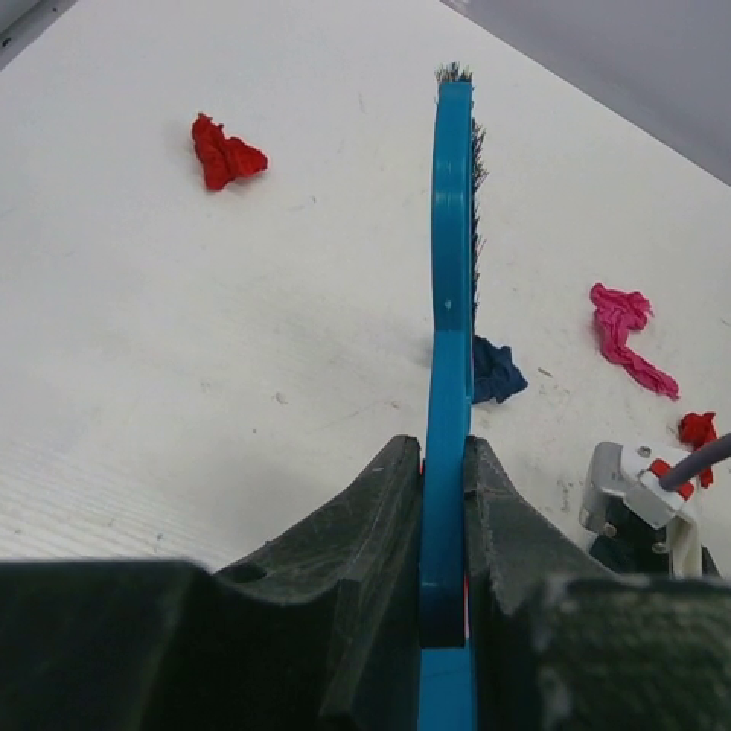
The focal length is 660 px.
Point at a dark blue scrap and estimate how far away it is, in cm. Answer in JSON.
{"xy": [494, 370], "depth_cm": 42.4}
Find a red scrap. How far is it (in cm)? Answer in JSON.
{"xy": [223, 153], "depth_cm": 41.7}
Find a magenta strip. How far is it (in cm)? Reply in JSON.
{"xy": [616, 317], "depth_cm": 52.9}
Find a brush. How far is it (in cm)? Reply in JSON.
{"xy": [450, 229], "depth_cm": 14.0}
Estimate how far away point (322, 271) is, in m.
0.432
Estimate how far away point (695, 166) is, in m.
0.713
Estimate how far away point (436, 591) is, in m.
0.107
